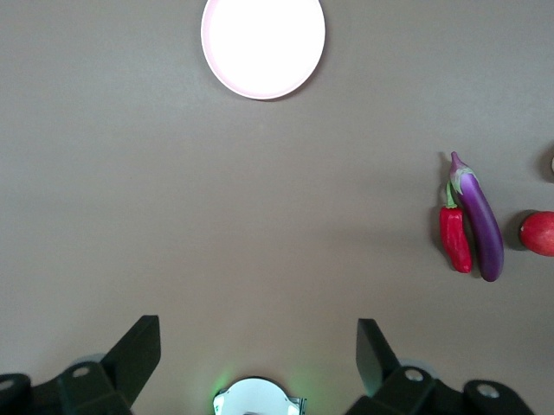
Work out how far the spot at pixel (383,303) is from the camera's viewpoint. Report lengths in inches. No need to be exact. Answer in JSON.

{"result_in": 26}

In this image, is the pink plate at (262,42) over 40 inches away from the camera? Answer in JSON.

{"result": false}

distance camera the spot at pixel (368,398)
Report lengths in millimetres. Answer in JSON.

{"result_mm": 88}

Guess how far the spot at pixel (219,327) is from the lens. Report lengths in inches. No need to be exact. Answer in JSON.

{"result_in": 27}

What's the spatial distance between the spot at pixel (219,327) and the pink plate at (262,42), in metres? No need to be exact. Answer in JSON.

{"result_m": 0.55}

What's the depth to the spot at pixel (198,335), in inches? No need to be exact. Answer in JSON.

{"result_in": 28}

